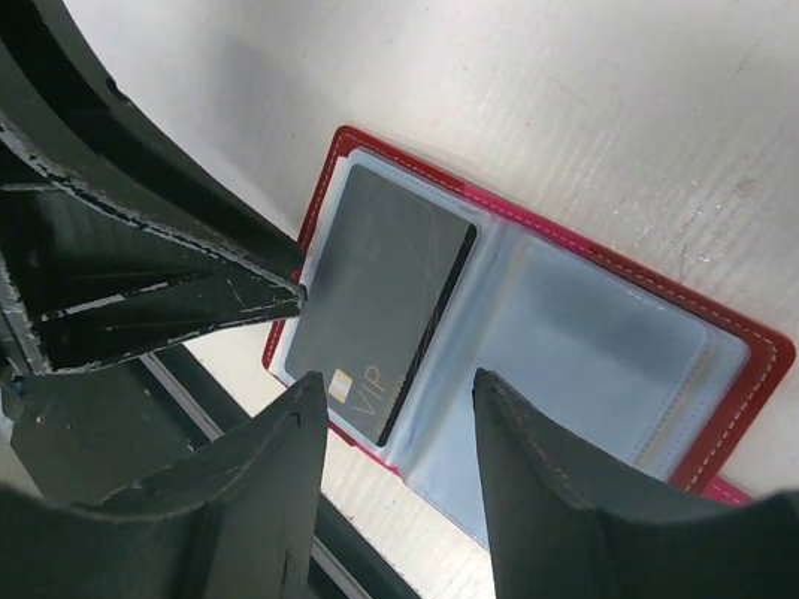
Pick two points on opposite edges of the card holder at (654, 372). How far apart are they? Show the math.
Actual size ≈ 15.0 cm
Edge pixels: (301, 275), (712, 477)
Apparent size = √((712 − 301)² + (477 − 275)²) = 458 px
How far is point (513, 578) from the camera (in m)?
0.099
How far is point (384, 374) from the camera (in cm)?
20.3
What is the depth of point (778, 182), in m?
0.141
